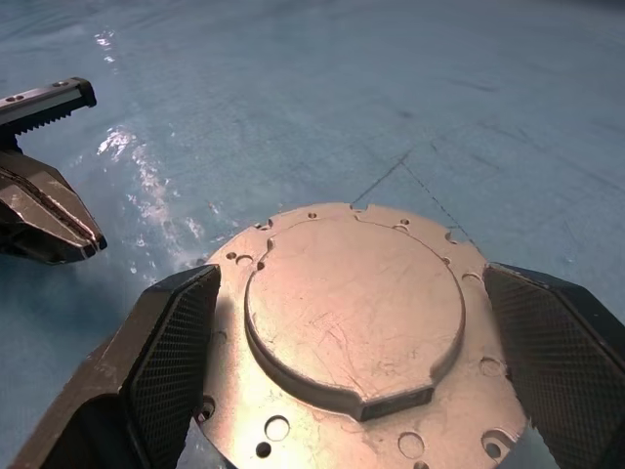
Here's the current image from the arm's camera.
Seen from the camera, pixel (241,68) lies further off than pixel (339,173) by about 0.117 m.
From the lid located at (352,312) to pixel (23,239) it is 0.112 m.
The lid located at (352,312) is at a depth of 0.090 m.
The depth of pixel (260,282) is 0.099 m.
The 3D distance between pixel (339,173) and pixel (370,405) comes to 0.163 m.
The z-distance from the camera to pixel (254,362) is 0.089 m.
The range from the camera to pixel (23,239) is 0.128 m.
